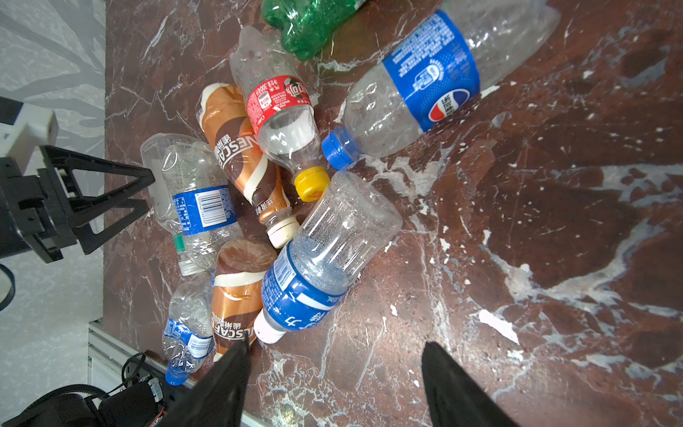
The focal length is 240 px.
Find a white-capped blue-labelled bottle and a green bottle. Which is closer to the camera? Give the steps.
White-capped blue-labelled bottle: at (354, 221), depth ≈ 15.8 cm
Green bottle: at (307, 21), depth ≈ 20.3 cm
Compare the depths: 15.8 < 20.3
Closer to the camera: white-capped blue-labelled bottle
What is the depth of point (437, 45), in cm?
14.0
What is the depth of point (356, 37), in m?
0.226
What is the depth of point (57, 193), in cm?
19.6
